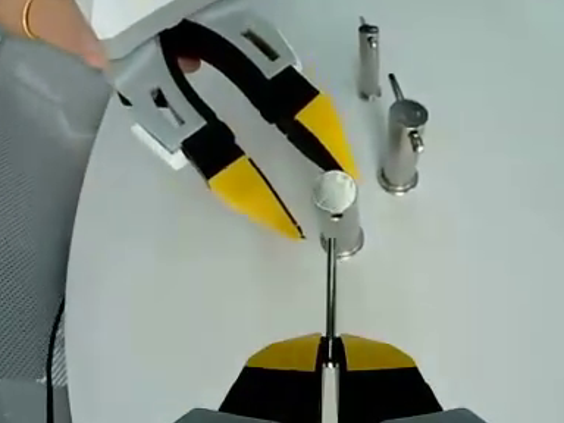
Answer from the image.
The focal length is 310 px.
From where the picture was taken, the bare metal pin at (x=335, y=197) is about 12.3 centimetres away.
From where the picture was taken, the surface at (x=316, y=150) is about 14.9 centimetres away.
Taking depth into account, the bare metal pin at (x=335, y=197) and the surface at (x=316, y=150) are 3.6 centimetres apart.
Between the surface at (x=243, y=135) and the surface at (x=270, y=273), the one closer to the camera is the surface at (x=270, y=273).
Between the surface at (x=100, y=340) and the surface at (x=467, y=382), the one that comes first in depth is the surface at (x=467, y=382).
